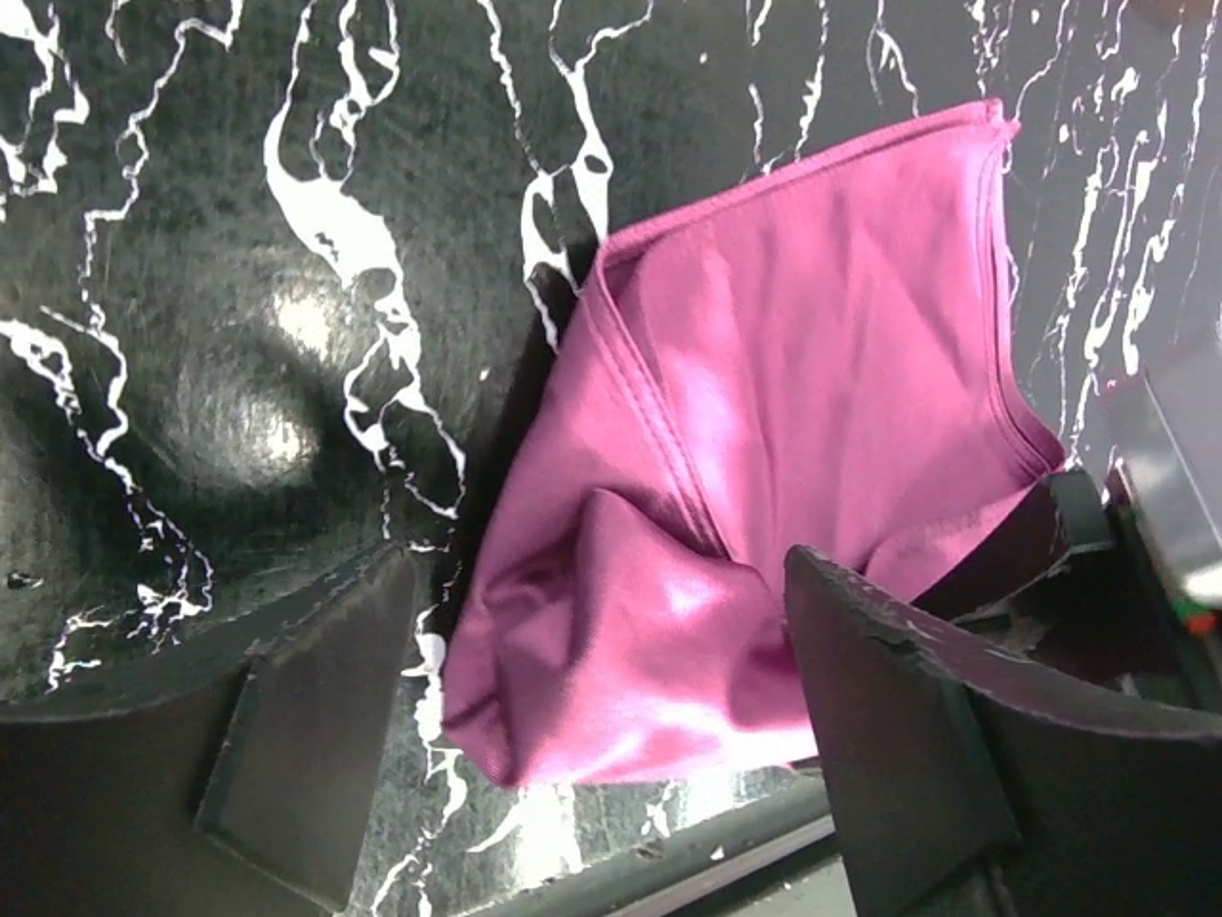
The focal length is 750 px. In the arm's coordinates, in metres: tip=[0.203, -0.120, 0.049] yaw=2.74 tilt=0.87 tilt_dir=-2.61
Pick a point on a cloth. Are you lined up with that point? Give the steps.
Cloth: pixel (783, 373)
Spot straight below the gripper: (528, 524)
Gap right in the picture ~ 0.093 m
Gap up in the picture ~ 0.032 m
Picture right, in the arm's axes = (cos(yaw), sin(yaw)) = (cos(2.74), sin(2.74)) = (-0.920, 0.391)
Picture up, in the arm's axes = (-sin(yaw), cos(yaw)) = (-0.391, -0.920)
Move = gap right * picture right + gap up * picture up = 0.093 * (-0.920, 0.391) + 0.032 * (-0.391, -0.920) = (-0.098, 0.007) m
Goal = tip + move = (0.203, -0.120) + (-0.098, 0.007) = (0.105, -0.113) m
Distance to move = sqrt((-0.098)**2 + 0.007**2) = 0.098 m
Lined up (within 0.02 m)? 0.098 >= 0.02, so no
